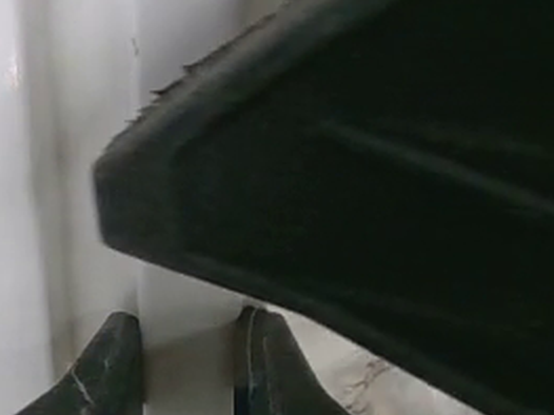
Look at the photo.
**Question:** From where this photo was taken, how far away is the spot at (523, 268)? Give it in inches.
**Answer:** 3.4

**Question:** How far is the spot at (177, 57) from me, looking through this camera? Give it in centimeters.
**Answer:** 12.9

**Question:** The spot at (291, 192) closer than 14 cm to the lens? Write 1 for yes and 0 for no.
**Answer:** 1

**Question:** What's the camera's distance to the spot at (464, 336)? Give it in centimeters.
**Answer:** 9.3

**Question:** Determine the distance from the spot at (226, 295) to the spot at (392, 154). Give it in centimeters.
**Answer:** 6.2

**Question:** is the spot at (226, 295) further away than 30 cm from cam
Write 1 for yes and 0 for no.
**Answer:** 0

